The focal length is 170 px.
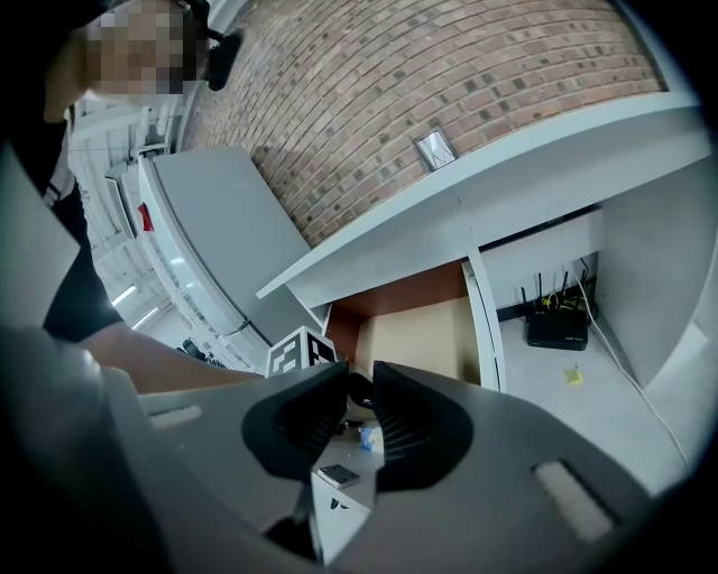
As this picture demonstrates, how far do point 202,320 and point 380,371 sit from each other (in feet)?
7.059

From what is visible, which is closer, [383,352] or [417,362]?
[417,362]

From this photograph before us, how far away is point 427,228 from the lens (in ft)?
0.543

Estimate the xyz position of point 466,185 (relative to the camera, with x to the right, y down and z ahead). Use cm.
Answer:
(10.0, -8.8, 13.1)

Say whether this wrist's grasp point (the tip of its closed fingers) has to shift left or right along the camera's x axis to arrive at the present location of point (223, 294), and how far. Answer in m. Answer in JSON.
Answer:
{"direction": "left", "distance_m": 0.481}

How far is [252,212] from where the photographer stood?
0.694 m

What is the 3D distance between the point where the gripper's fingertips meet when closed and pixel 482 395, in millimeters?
80

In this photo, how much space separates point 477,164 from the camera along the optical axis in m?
0.076

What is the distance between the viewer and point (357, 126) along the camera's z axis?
21.75 inches

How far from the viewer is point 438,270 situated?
234 millimetres

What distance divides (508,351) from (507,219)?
1015 mm

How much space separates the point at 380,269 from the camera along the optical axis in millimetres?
219

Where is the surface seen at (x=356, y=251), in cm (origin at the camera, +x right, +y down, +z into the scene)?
(-0.3, -3.6, 21.7)

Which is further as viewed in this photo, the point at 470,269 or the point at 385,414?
the point at 470,269

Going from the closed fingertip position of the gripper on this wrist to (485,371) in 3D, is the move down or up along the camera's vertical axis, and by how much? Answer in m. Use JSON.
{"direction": "down", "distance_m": 0.037}

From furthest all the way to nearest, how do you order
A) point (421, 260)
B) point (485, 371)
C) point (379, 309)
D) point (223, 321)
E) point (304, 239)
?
point (304, 239)
point (223, 321)
point (379, 309)
point (421, 260)
point (485, 371)

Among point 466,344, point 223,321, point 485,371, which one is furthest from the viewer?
point 223,321

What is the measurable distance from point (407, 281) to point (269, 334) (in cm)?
58.8

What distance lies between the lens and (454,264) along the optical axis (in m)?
0.215

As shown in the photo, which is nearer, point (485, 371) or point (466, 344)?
point (485, 371)

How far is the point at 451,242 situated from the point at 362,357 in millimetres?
313

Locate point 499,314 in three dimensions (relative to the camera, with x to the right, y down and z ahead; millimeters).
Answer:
(708, 175, 696)

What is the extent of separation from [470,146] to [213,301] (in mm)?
1070

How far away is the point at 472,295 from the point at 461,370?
132 mm

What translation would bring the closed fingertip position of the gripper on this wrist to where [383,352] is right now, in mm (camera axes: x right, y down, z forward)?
(59, 102, 233)

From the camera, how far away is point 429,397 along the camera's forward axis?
62 millimetres

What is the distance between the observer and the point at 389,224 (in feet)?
0.586
